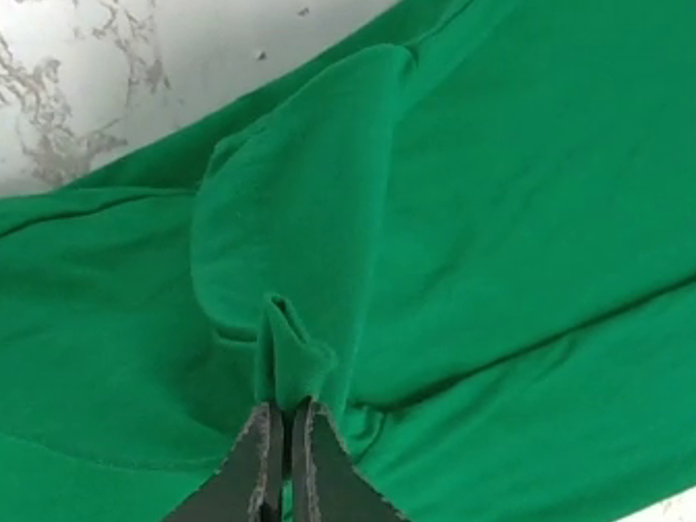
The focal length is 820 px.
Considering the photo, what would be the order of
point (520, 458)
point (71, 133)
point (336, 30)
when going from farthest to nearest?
point (520, 458) > point (336, 30) > point (71, 133)

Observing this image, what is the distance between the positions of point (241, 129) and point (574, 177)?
0.501 ft

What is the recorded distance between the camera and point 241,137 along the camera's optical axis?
0.292m

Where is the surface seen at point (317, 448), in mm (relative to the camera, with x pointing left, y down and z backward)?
(4, 26, -112)

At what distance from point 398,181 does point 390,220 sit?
16mm

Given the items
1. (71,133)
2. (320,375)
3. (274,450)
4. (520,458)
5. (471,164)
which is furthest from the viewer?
(520,458)

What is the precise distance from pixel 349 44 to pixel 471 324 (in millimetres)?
132

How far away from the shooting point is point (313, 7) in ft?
0.995

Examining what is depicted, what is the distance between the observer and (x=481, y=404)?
1.209 feet

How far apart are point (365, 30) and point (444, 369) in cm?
14.8

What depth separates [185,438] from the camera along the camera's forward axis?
0.301 meters

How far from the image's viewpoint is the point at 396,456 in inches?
14.08

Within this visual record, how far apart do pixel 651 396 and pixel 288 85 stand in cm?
24.3

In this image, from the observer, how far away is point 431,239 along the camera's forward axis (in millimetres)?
343

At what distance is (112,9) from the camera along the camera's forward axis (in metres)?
0.277

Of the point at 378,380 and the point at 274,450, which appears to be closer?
the point at 274,450

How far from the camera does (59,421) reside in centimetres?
28.4

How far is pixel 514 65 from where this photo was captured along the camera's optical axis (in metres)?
0.338

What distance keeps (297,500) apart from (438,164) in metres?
0.251

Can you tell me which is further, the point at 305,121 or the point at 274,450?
the point at 305,121

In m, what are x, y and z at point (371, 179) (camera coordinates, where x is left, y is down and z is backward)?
(-0.008, -0.027, -0.278)

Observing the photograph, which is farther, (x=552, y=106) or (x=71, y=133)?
(x=552, y=106)

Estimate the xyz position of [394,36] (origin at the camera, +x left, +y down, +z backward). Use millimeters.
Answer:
(-17, -83, -310)
